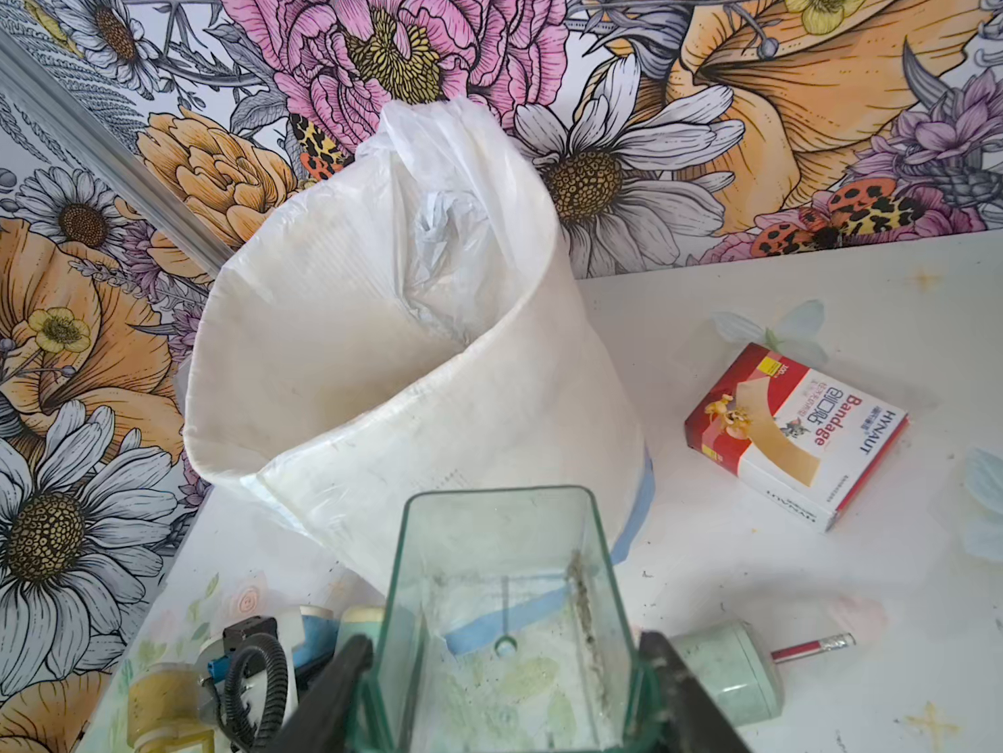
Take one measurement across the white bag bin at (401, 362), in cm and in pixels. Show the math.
Real size ≈ 22.5 cm
Edge pixels: (188, 456), (581, 302)
Size in the image = √((581 - 188)² + (456 - 302)²) = 422 px
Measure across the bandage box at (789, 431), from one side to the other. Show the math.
Real size ≈ 11.0 cm
Edge pixels: (753, 487), (827, 375)
Size in the image = √((827 - 753)² + (487 - 375)²) = 134 px
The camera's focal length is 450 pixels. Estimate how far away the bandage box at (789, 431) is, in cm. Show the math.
Distance from the camera = focal length · real size / size in the image = 450 · 11.0 / 134 = 36.9 cm
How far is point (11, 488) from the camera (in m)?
0.56
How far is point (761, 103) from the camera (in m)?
0.42
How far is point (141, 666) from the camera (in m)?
0.58
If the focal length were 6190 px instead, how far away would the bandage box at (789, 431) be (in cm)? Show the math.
Distance from the camera = focal length · real size / size in the image = 6190 · 11.0 / 134 = 508.1 cm
